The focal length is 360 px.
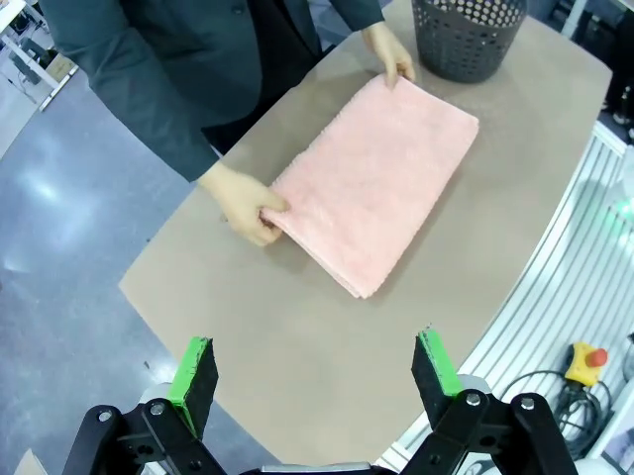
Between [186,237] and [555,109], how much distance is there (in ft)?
2.759

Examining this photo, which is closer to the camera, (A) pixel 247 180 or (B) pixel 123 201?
(A) pixel 247 180

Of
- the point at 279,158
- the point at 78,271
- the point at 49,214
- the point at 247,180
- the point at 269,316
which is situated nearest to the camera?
the point at 247,180

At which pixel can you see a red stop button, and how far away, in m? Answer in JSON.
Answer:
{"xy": [589, 361], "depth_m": 0.551}

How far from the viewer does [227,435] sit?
1.372 metres

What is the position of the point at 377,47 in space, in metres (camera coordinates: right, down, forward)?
(0.119, -0.377, 0.612)

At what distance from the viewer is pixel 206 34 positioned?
525mm

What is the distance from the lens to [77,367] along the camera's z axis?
61.80 inches

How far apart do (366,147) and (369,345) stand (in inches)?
13.53

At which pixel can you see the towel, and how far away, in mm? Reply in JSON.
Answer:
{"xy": [376, 182], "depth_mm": 608}

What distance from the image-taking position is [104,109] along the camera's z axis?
82.00 inches

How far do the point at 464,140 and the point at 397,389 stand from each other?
17.91 inches

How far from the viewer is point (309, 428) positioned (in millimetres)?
544

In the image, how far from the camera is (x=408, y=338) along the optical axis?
1.847 feet

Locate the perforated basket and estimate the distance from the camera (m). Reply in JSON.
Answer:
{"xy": [466, 41], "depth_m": 0.547}

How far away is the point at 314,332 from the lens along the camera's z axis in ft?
1.936

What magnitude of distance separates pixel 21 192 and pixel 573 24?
373.1 centimetres

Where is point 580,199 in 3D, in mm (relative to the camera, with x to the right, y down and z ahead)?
(656, -109, 718)

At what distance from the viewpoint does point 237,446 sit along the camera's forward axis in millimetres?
1353

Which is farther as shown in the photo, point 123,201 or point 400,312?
point 123,201
